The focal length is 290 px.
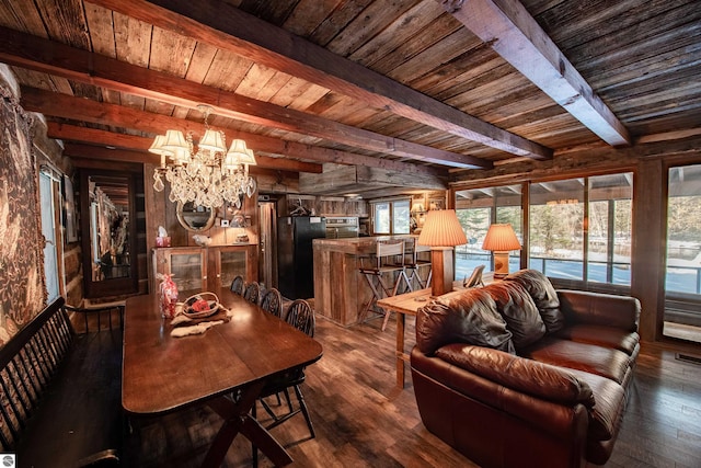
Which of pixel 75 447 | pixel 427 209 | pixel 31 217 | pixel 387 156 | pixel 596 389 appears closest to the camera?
pixel 75 447

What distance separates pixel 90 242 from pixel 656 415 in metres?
6.18

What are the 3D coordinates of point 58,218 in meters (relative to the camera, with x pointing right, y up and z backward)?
(-3.01, 0.16, -2.98)

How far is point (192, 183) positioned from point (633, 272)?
16.5 ft

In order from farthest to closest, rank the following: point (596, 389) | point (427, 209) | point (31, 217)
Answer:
1. point (427, 209)
2. point (31, 217)
3. point (596, 389)

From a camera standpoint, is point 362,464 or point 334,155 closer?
point 362,464

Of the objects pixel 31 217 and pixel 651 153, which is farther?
pixel 651 153

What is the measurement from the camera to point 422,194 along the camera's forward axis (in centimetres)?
636

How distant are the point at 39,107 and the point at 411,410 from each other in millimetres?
3534

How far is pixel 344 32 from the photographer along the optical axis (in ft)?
4.77

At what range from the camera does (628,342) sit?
2.26 meters

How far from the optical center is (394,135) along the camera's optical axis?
3.16 m

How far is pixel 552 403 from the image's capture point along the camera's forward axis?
4.43 feet

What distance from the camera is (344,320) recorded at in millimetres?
4145

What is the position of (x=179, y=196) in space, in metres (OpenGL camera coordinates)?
(-1.61, 0.35, -2.71)

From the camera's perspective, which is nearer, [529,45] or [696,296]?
[529,45]

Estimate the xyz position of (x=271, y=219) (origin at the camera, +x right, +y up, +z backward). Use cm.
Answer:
(-174, 31, -636)

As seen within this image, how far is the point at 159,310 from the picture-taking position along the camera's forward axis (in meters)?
2.46

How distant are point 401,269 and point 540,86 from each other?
290 cm

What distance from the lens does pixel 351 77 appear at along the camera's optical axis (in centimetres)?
168

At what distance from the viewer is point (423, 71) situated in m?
1.86

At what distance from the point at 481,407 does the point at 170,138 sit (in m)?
2.78

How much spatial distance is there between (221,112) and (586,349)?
128 inches
